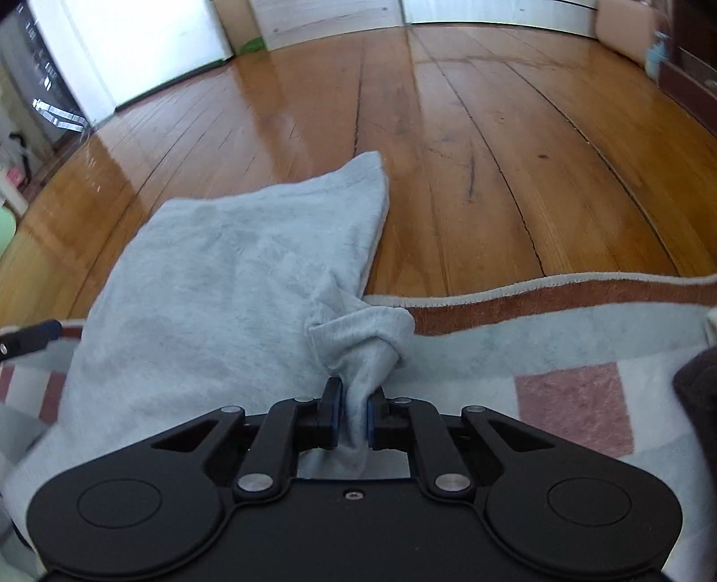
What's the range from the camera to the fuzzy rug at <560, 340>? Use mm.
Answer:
around 180 mm
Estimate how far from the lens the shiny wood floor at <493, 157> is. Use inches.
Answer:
around 11.4 in
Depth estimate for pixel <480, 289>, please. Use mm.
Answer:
around 215 mm
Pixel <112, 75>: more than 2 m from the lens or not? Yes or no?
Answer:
no
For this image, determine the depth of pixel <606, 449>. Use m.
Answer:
around 0.141 m
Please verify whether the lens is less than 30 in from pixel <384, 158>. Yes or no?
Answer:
yes
